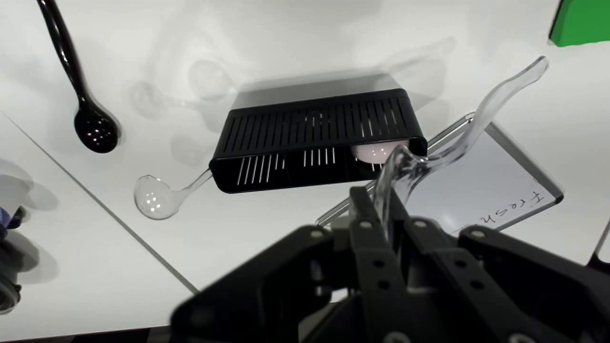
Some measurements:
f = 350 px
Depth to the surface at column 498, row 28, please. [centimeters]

41.9cm.

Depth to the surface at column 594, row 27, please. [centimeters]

40.5cm.

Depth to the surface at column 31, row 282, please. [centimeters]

89.8cm.

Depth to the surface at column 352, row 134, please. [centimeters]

39.9cm.

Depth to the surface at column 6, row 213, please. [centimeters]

58.6cm.

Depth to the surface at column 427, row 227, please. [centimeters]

12.7cm.

